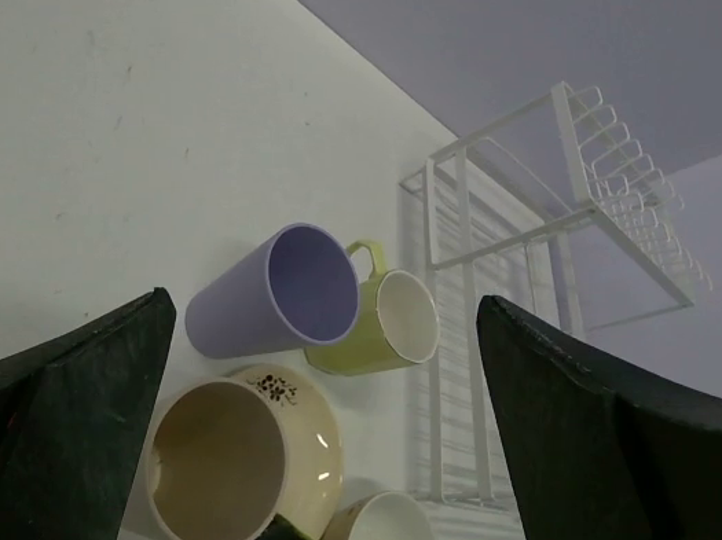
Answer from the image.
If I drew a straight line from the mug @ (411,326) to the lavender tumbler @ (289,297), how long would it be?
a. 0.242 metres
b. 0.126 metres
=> b. 0.126 metres
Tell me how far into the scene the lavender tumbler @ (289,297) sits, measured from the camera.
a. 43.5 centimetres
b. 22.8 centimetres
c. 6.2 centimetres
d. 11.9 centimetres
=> a. 43.5 centimetres
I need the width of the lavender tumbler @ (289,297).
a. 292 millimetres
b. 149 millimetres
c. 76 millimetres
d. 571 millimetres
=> c. 76 millimetres
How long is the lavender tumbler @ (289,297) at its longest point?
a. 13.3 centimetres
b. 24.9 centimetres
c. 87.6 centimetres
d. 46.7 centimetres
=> a. 13.3 centimetres
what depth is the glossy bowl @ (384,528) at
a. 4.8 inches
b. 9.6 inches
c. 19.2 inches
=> c. 19.2 inches
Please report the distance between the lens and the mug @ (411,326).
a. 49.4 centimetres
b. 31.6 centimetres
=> a. 49.4 centimetres
